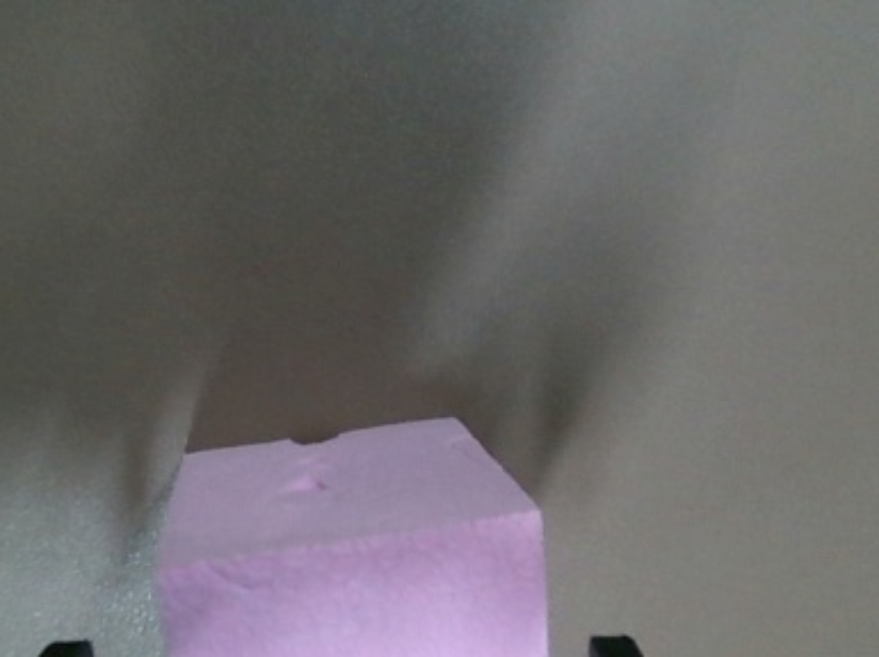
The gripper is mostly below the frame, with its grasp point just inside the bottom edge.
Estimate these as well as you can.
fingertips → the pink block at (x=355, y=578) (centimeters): 3.7
